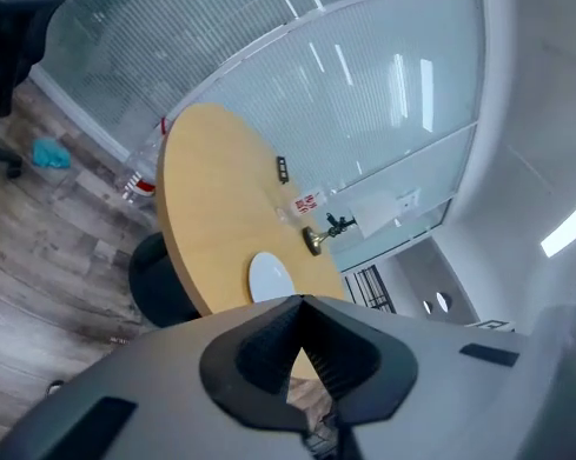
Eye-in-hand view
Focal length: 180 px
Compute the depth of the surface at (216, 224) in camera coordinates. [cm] Maybe 30.0 cm.
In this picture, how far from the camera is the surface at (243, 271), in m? 0.312 m from the camera.
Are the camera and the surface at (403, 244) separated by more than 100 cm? yes
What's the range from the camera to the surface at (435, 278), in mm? Its depth is about 3332 mm.
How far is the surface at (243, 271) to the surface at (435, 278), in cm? I'd say 469.4 cm.
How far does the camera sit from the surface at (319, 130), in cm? About 89.1 cm from the camera.
